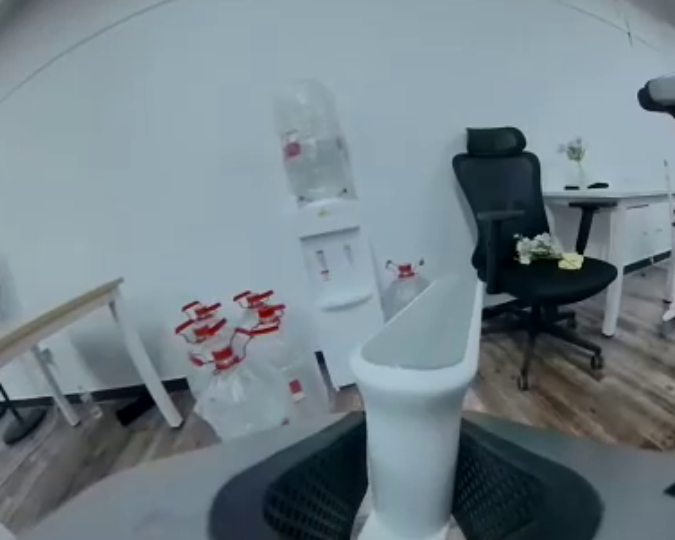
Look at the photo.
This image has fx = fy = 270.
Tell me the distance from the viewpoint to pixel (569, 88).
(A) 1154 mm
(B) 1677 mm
A
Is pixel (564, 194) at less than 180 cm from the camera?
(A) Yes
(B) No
A
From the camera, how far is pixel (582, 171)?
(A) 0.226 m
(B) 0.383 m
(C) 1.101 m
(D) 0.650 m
C
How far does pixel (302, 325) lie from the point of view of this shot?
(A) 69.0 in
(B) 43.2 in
B
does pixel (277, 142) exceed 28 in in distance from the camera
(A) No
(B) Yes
B
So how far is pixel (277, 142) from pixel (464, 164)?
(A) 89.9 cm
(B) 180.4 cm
A
